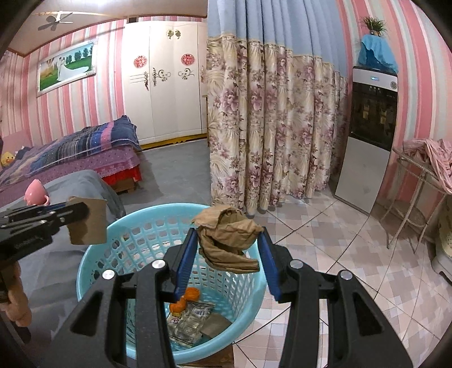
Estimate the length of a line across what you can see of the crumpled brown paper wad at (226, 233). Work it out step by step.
Real size ≈ 4.6 cm
Edges: (223, 271), (229, 205)
Size in pixels = √((229 - 223)² + (271 - 205)²) = 66 px
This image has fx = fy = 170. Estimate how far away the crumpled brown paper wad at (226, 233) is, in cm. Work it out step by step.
Distance = focal length · real size / size in pixels = 170 · 4.6 / 66 = 11.8 cm
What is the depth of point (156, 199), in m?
1.249
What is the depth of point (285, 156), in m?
0.912
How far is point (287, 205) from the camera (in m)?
1.152
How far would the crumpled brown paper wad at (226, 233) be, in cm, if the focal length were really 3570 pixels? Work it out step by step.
Distance = focal length · real size / size in pixels = 3570 · 4.6 / 66 = 248.8 cm
